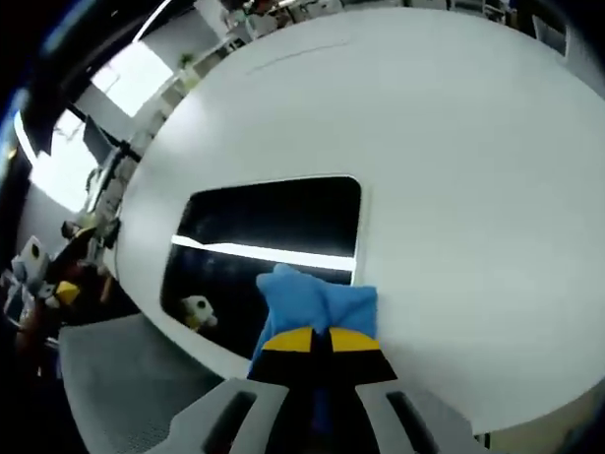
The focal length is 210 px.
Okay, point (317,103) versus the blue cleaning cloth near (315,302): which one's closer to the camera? The blue cleaning cloth near (315,302) is closer.
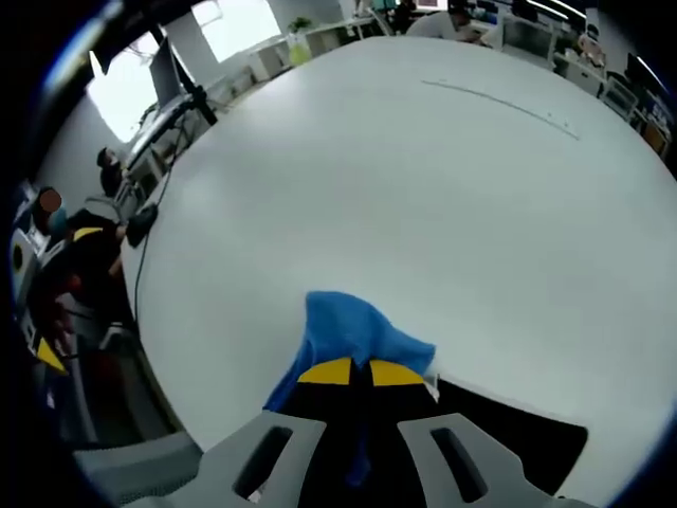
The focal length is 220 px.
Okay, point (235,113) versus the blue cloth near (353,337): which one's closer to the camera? The blue cloth near (353,337) is closer.
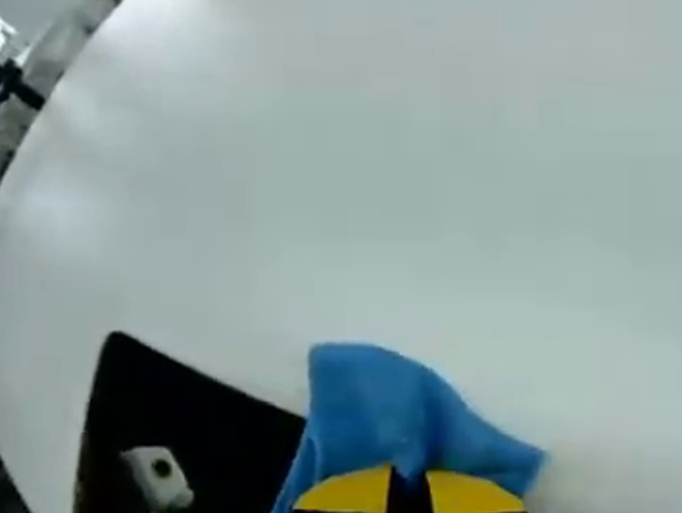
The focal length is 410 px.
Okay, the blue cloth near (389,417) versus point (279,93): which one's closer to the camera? The blue cloth near (389,417) is closer.
